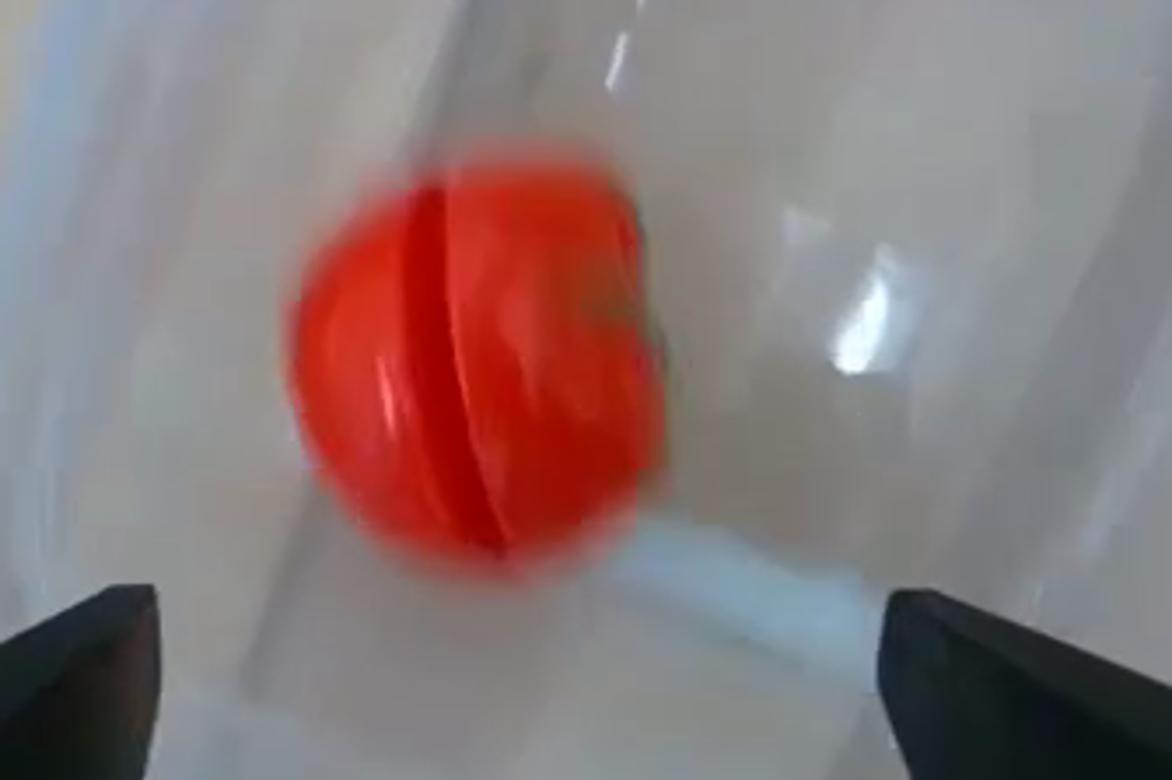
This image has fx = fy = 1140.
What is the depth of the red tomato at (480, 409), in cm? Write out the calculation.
Physical size ~ 5.9 cm
Endpoints: (442, 170), (506, 570)
Size in pixels = sqrt((506 - 442)**2 + (570 - 170)**2) = 405 px
Distance from the camera = focal length * physical size / size in pixels = 1140 * 5.9 / 405 = 16.6 cm
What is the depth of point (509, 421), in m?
0.156
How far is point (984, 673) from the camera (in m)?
0.090
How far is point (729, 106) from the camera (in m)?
0.198
